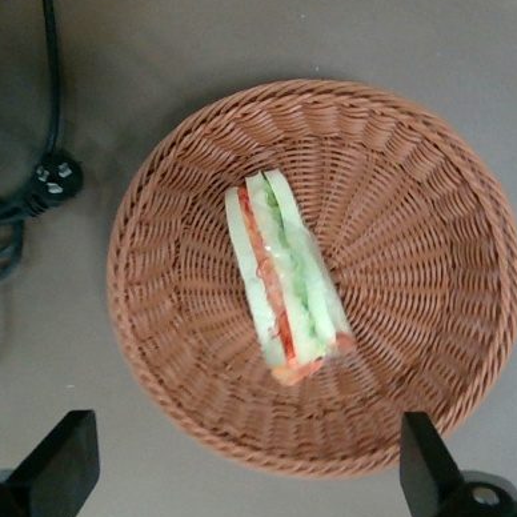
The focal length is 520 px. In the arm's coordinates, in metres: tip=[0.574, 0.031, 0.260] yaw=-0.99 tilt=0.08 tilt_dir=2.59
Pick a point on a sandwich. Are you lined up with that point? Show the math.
Sandwich: pixel (285, 281)
Going straight down, the gripper lands at: (288, 287)
Gap right in the image ≈ -0.002 m
Gap up in the image ≈ 0.002 m
Image right, in the arm's axes = (cos(yaw), sin(yaw)) = (cos(-0.99), sin(-0.99)) = (0.549, -0.836)
Image up, in the arm's axes = (-sin(yaw), cos(yaw)) = (0.836, 0.549)
Move = gap right * image right + gap up * image up = -0.002 * (0.549, -0.836) + 0.002 * (0.836, 0.549) = (0.001, 0.003) m
Target = tip + move = (0.574, 0.031) + (0.001, 0.003) = (0.575, 0.034) m
Distance to move = sqrt(0.001^2 + 0.003^2) = 0.003 m
Lined up (within 0.02 m)? 0.003 < 0.02, so yes
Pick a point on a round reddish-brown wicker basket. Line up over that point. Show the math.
Round reddish-brown wicker basket: pixel (421, 192)
Going straight down, the gripper lands at: (288, 287)
Gap right in the image ≈ 0.095 m
Gap up in the image ≈ 0.050 m
Image right, in the arm's axes = (cos(yaw), sin(yaw)) = (cos(-0.99), sin(-0.99)) = (0.549, -0.836)
Image up, in the arm's axes = (-sin(yaw), cos(yaw)) = (0.836, 0.549)
Move = gap right * image right + gap up * image up = 0.095 * (0.549, -0.836) + 0.050 * (0.836, 0.549) = (0.094, -0.052) m
Target = tip + move = (0.574, 0.031) + (0.094, -0.052) = (0.668, -0.021) m
Distance to move = sqrt(0.094^2 + (-0.052)^2) = 0.107 m
Already lined up (within 0.02 m)? 0.107 >= 0.02, so no
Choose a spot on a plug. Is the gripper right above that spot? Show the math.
Plug: pixel (57, 177)
Going straight down, the gripper lands at: (288, 287)
Gap right in the image ≈ -0.179 m
Gap up in the image ≈ 0.064 m
Image right, in the arm's axes = (cos(yaw), sin(yaw)) = (cos(-0.99), sin(-0.99)) = (0.549, -0.836)
Image up, in the arm's axes = (-sin(yaw), cos(yaw)) = (0.836, 0.549)
Move = gap right * image right + gap up * image up = -0.179 * (0.549, -0.836) + 0.064 * (0.836, 0.549) = (-0.045, 0.185) m
Target = tip + move = (0.574, 0.031) + (-0.045, 0.185) = (0.529, 0.216) m
Distance to move = sqrt((-0.045)^2 + 0.185^2) = 0.190 m
Lined up (within 0.02 m)? 0.190 >= 0.02, so no
